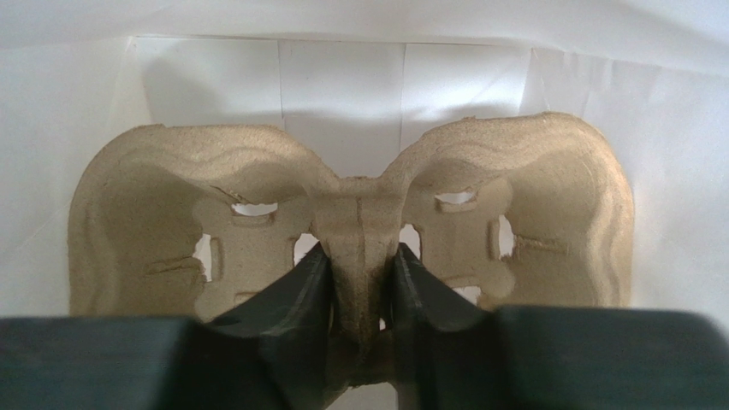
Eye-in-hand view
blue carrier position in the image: not visible
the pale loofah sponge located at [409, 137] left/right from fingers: pale loofah sponge not visible
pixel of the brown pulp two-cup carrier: [513, 196]
